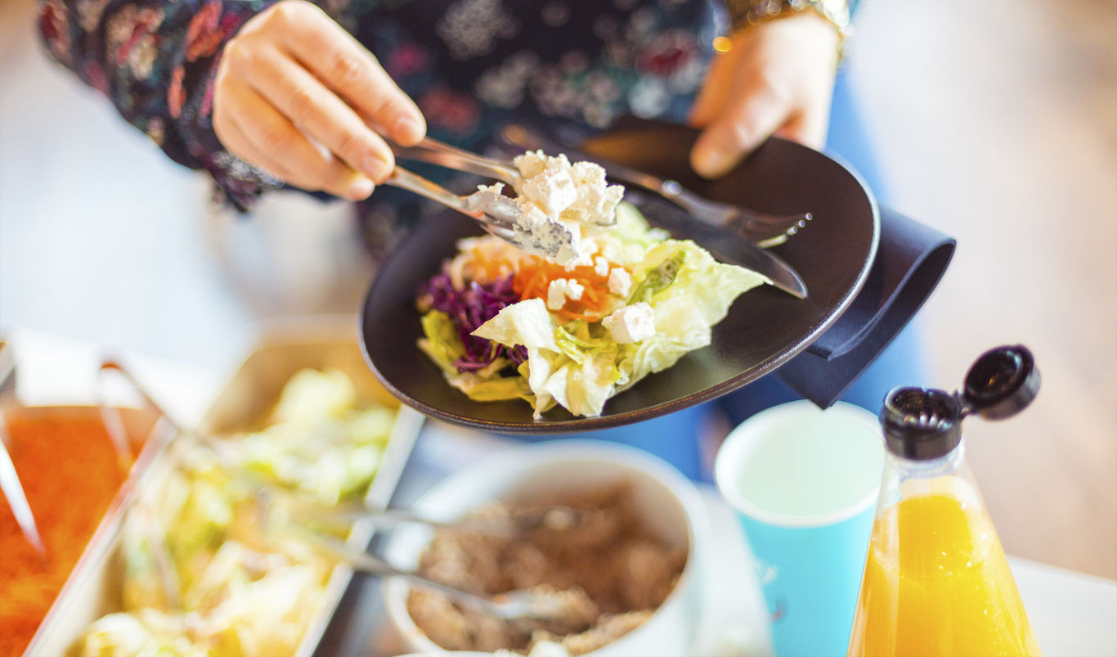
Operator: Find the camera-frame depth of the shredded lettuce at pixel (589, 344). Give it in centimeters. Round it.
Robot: ~49 centimetres
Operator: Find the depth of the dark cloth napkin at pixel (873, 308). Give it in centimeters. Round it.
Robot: ~48 centimetres
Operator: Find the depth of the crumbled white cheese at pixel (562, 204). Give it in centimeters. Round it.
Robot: ~50 centimetres
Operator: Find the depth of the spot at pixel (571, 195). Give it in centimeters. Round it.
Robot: ~50 centimetres
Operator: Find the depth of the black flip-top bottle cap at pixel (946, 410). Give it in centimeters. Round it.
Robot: ~38 centimetres
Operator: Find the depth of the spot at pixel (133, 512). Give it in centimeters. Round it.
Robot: ~65 centimetres
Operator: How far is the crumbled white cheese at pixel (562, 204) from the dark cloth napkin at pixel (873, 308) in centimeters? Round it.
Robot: ~16 centimetres
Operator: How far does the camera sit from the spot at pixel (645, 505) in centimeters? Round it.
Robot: ~66 centimetres
